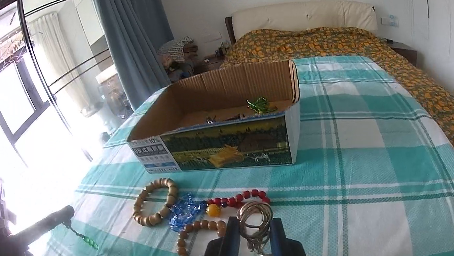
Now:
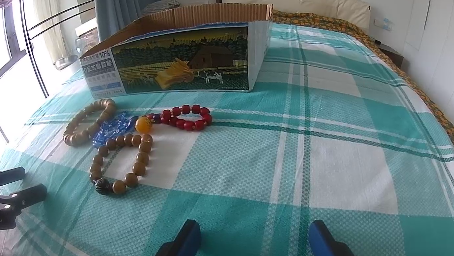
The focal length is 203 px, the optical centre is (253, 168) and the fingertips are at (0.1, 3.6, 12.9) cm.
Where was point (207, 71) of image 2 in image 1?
[255, 153]
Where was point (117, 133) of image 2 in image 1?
[191, 218]
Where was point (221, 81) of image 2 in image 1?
[268, 159]
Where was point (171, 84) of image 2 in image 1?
[224, 164]
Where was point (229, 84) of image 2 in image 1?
[275, 160]
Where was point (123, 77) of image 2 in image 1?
[177, 158]
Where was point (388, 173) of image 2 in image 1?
[406, 224]
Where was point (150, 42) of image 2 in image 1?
[199, 132]
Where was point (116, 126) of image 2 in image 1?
[187, 209]
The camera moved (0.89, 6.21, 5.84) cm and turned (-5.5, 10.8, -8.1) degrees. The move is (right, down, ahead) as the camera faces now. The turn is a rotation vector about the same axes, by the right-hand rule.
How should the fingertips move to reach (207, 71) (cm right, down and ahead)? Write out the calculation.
Same point in image 1: (255, 153)
Lens distortion: too large to triangulate
Depth ≈ 21.2 cm
Right of the camera ≈ -5.3 cm
Down from the camera ≈ -11.2 cm
From the fingertips = (right, down, depth) - fingertips = (-5.3, -11.2, 21.2) - (0.1, 3.6, 12.9) = (-5.4, -14.8, 8.3) cm
Between the fingers? no
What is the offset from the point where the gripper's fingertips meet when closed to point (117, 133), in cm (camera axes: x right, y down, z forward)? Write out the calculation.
Same point in image 1: (191, 218)
Lens distortion: too large to triangulate
Depth ≈ 17.4 cm
Right of the camera ≈ -14.1 cm
Down from the camera ≈ -3.6 cm
From the fingertips = (right, down, depth) - fingertips = (-14.1, -3.6, 17.4) - (0.1, 3.6, 12.9) = (-14.2, -7.2, 4.5) cm
Between the fingers? no
